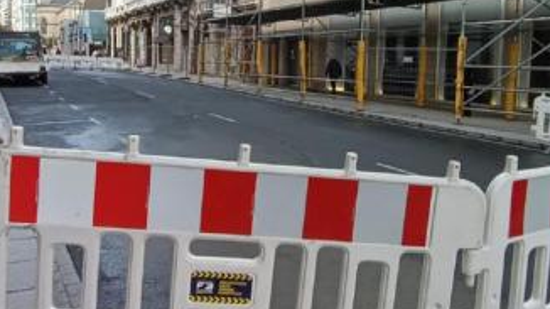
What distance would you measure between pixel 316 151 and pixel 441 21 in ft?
32.0

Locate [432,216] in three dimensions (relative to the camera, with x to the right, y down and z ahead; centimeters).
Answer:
(70, 27, 269)

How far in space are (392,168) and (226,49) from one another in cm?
2111

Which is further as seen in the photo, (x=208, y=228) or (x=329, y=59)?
(x=329, y=59)

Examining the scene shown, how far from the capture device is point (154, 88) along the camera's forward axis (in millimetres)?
25643

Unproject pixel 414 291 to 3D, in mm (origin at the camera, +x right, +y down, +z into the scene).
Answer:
(955, 934, 4182)

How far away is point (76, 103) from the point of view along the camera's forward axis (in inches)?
697

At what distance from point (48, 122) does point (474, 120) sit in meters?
10.6

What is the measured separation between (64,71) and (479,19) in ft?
111

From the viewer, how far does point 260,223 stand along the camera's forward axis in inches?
101

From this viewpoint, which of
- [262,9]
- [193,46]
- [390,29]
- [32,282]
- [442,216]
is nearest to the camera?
[442,216]

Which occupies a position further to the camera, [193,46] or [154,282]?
[193,46]

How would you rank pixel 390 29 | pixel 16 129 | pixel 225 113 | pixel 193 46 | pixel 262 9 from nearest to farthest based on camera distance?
pixel 16 129 < pixel 225 113 < pixel 390 29 < pixel 262 9 < pixel 193 46

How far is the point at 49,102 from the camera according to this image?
18.3 metres

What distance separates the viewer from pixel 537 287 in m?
3.03

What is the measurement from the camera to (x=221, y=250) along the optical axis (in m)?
4.88

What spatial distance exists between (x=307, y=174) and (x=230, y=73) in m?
30.9

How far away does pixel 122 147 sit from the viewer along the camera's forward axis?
1006 centimetres

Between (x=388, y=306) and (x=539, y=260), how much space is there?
33.7 inches

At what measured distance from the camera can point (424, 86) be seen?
1869 centimetres

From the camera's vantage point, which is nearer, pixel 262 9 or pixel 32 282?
pixel 32 282

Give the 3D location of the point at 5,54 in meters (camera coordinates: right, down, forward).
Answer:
(-12.72, -4.70, 26.92)

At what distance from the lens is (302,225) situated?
2.60 m
